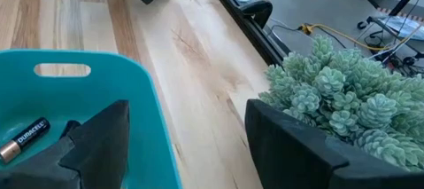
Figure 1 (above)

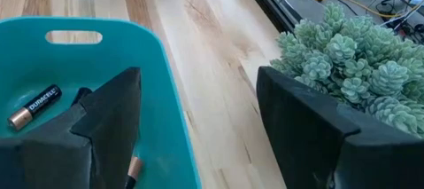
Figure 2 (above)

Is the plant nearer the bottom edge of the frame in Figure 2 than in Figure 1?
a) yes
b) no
b) no
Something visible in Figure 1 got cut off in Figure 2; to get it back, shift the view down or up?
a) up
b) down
a) up
